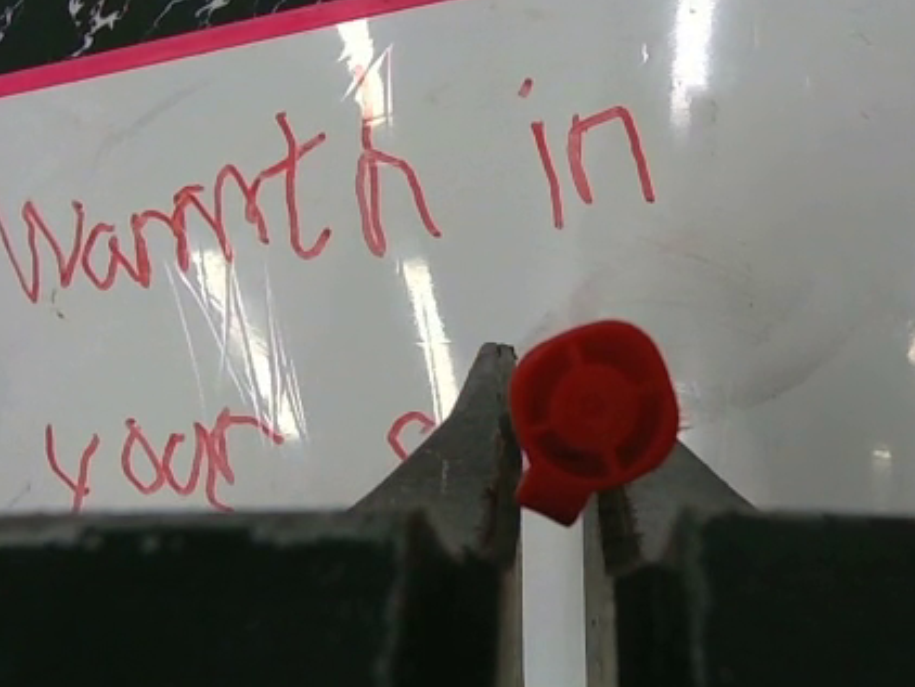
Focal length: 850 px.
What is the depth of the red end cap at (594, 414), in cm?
7.9
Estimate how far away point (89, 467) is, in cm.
25.6
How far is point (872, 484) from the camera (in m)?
0.208
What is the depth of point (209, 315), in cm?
24.0
